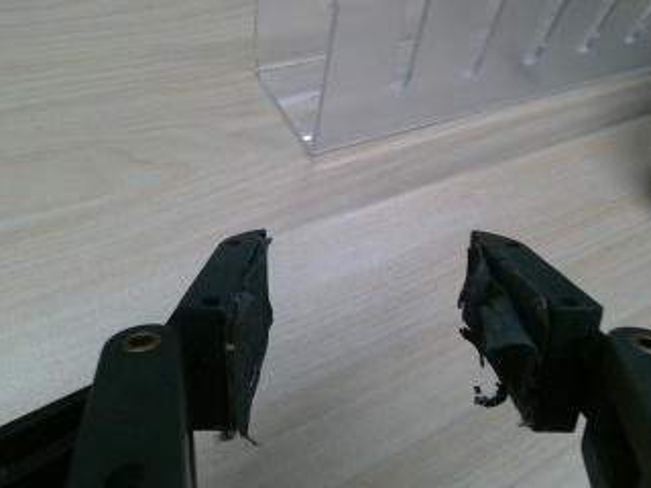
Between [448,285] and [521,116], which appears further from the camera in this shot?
[521,116]

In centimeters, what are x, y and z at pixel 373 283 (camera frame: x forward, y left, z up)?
(16.4, -1.8, -1.5)

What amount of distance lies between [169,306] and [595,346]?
12.3cm

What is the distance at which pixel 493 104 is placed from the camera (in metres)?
0.23

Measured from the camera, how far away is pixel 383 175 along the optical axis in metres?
0.20

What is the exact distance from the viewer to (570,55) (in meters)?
0.22

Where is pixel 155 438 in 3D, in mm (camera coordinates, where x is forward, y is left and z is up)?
(51, 20, -22)

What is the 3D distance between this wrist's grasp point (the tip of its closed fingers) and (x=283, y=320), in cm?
4.9

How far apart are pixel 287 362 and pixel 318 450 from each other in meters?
0.03

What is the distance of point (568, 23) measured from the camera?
19.8cm

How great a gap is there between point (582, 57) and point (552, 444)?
195 mm

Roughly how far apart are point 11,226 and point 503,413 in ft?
0.59

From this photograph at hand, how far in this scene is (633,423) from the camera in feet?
0.19

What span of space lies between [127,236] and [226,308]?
0.10 metres

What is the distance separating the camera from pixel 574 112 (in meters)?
0.25

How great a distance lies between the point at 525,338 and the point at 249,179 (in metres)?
0.13

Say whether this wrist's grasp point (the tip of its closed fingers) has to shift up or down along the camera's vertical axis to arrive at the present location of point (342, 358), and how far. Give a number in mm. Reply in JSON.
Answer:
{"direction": "down", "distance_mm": 30}

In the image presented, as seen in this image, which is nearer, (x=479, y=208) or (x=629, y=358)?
(x=629, y=358)

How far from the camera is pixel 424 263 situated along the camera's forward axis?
172 millimetres

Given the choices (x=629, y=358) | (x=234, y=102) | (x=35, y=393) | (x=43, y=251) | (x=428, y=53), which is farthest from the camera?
(x=234, y=102)

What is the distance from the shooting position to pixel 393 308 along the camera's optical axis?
0.16 metres

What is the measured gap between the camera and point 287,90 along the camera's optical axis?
0.715ft

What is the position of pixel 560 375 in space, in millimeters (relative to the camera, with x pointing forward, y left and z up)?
(75, -40, -23)

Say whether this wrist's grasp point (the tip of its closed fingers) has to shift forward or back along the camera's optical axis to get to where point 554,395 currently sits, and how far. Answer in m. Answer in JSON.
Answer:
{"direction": "back", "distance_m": 0.037}

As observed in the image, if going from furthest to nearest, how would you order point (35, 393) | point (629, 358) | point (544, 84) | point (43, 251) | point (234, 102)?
point (544, 84), point (234, 102), point (43, 251), point (35, 393), point (629, 358)

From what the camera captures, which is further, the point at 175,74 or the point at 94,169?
the point at 175,74

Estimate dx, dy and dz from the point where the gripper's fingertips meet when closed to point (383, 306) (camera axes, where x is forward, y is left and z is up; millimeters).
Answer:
(46, -10, -15)
